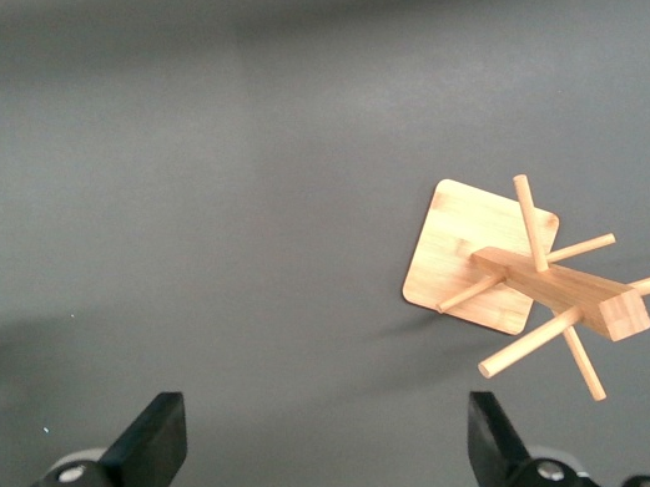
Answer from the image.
Prompt: Pixel (397, 288) further away than pixel (504, 356)?
A) Yes
B) No
Response: A) Yes

Prompt: How far away from the viewer does pixel (621, 90) sit?
A) 0.366 metres
B) 0.590 metres
Response: B) 0.590 metres

Prompt: For this image, determine the depth of pixel (60, 290).
A) 0.643 metres
B) 1.146 metres
Response: A) 0.643 metres

Prompt: I'd like to know the distance between pixel (298, 145) and pixel (643, 163).
A) 0.968 metres
B) 0.442 metres
C) 2.120 metres
D) 4.644 metres
Response: B) 0.442 metres

